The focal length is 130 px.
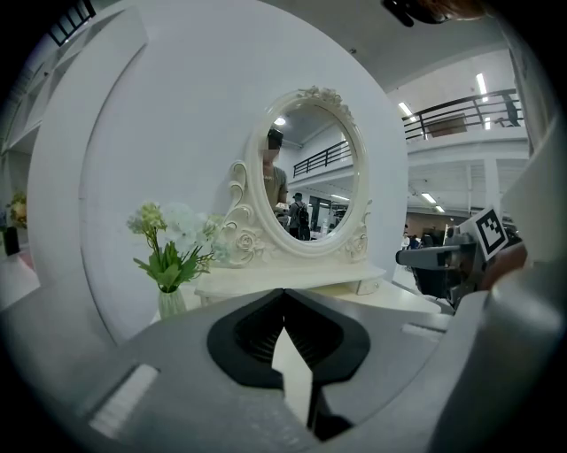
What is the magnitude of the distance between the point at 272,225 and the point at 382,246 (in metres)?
0.732

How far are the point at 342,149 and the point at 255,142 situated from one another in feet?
1.399

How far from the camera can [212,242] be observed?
0.215 metres

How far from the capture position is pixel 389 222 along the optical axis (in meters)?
0.738

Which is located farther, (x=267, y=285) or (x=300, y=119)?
(x=300, y=119)

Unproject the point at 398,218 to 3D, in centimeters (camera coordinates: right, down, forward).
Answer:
(83.0, -4.6, 80.1)

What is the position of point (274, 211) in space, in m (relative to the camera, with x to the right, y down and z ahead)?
(-0.034, -0.046, 0.454)

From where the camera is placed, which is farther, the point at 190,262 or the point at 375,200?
the point at 375,200

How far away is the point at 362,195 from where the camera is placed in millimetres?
587

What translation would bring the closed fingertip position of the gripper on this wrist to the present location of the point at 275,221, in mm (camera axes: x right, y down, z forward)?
(-37, -65, 313)

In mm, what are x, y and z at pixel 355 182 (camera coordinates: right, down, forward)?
(354, -211, 600)

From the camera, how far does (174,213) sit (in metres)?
0.145

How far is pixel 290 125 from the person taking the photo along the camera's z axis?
441mm

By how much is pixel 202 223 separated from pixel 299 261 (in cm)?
38.2

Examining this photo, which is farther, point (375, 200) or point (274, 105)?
point (375, 200)

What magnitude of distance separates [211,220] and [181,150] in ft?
1.141

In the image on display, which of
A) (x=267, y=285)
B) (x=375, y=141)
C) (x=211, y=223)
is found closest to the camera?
(x=211, y=223)

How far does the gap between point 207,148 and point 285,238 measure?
394mm

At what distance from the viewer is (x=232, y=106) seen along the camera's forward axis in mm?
362

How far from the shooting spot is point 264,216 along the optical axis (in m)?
0.409

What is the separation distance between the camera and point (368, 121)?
0.584m

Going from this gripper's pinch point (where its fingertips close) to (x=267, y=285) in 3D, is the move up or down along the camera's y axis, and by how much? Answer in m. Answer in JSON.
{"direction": "down", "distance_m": 0.112}

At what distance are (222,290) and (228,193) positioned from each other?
279mm

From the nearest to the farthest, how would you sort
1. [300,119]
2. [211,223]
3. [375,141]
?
1. [211,223]
2. [300,119]
3. [375,141]

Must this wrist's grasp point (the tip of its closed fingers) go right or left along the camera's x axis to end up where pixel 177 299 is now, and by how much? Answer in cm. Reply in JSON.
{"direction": "left", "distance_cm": 20.6}

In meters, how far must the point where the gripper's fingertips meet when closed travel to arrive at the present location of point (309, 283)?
0.314

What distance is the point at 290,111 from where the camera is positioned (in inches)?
16.30
